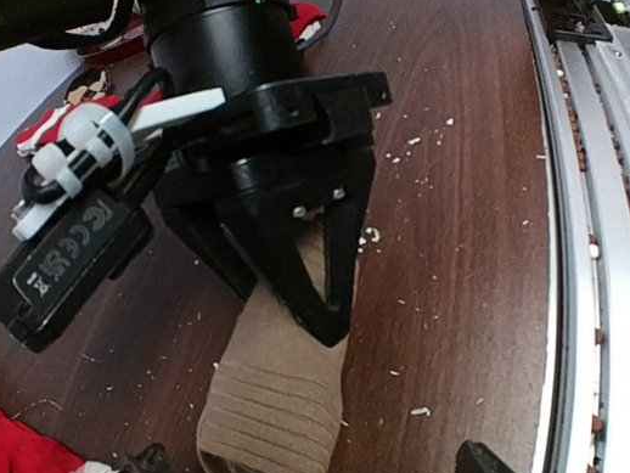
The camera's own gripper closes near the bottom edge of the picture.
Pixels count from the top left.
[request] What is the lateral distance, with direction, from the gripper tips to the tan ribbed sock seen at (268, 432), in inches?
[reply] Looks like 0.7 in to the left.
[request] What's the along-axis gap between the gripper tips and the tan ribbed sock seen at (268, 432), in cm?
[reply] That'd be 3.5 cm.
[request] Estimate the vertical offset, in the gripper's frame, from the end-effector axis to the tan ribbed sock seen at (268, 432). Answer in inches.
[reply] Move 1.1 in down.
